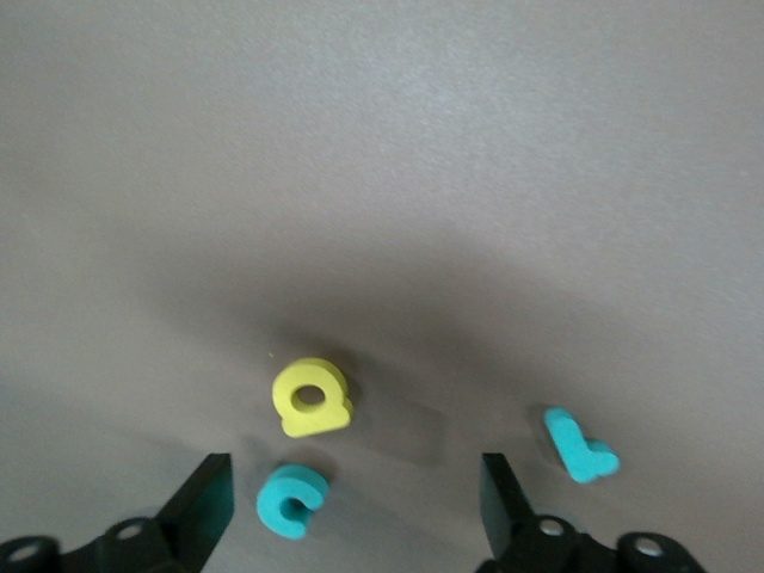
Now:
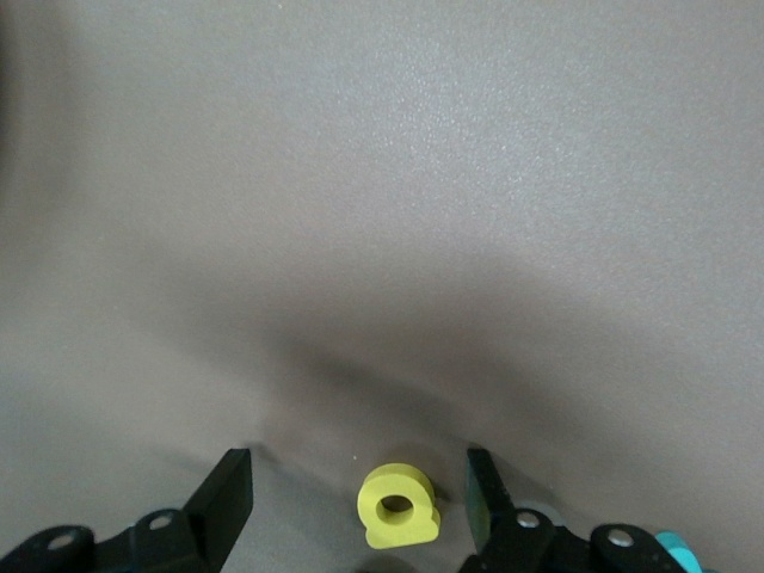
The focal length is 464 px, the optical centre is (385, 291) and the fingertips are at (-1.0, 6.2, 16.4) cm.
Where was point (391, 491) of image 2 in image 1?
[303, 381]
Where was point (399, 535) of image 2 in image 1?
[313, 422]
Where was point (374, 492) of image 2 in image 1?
[287, 384]
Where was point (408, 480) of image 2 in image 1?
[319, 370]
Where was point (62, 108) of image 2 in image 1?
out of view
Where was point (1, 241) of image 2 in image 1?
out of view
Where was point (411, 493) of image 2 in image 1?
[322, 382]
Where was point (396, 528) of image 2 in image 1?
[311, 416]
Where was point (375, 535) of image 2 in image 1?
[291, 423]
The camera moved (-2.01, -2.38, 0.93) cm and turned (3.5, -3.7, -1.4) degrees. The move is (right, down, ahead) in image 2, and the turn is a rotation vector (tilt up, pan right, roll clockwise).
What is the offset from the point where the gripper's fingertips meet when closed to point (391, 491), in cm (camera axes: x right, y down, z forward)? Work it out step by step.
Same point in image 1: (303, 381)
Lens distortion: small
Corrected for the turn = (303, 381) rotated by (-3.5, 3.7, 1.4) degrees = (330, 408)
Shift in y = 408 - 491 = -83 px
Pixels from centre = 408 - 291 = 117 px
Depth = (focal length * move down - pixels from centre * move ahead) / shift = (464 * (-2.38) - 117 * 0.93) / (-83) = (-1104.32 - 108.81) / (-83) = -1213.13 / (-83) = 14.6 cm
Right of the camera = (x - centre x) * depth / focal length = (391 - 385) * 14.6 / 464 = 0.2 cm
Down from the camera = (y - centre y) * depth / focal length = (491 - 291) * 14.6 / 464 = 6.3 cm
From the fingertips = (right, down, depth) - fingertips = (0.2, 6.3, 14.6) - (-1.0, 6.2, 16.4) = (1.2, 0.1, -1.8) cm
Between the fingers? yes
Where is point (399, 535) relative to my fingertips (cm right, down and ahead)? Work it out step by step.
Same point in image 1: (313, 422)
Lens distortion: small
Corrected for the turn = (313, 422) rotated by (-3.5, 3.7, 1.4) degrees = (339, 450)
Shift in y = 450 - 535 = -85 px
Pixels from centre = 450 - 291 = 159 px
Depth = (focal length * move down - pixels from centre * move ahead) / shift = (464 * (-2.38) - 159 * 0.93) / (-85) = (-1104.32 - 147.87) / (-85) = -1252.19 / (-85) = 14.7 cm
Right of the camera = (x - centre x) * depth / focal length = (399 - 385) * 14.7 / 464 = 0.4 cm
Down from the camera = (y - centre y) * depth / focal length = (535 - 291) * 14.7 / 464 = 7.7 cm
From the fingertips = (right, down, depth) - fingertips = (0.4, 7.7, 14.7) - (-1.0, 6.2, 16.4) = (1.4, 1.5, -1.7) cm
Between the fingers? maybe
